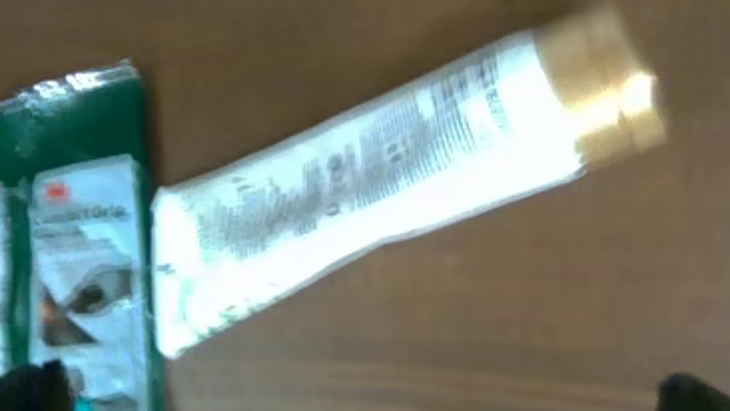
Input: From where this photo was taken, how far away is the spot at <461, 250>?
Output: 25.6cm
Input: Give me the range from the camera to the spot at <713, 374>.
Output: 22.3cm
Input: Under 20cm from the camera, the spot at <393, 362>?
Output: no
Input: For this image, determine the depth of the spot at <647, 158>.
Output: 23.3cm
